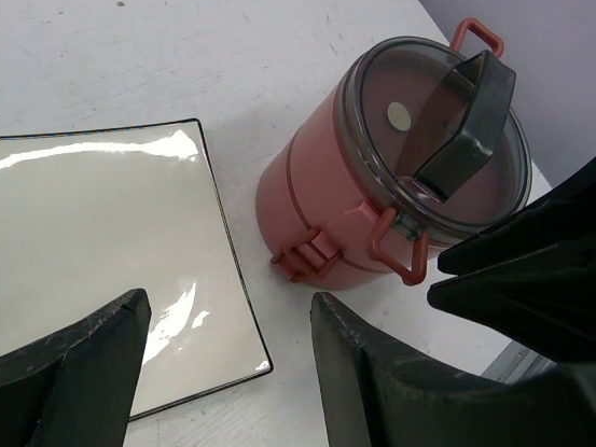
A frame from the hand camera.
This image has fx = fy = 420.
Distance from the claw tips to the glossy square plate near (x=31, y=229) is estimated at 219 mm.
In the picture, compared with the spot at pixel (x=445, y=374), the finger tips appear higher.
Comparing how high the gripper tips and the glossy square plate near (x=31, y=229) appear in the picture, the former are lower.
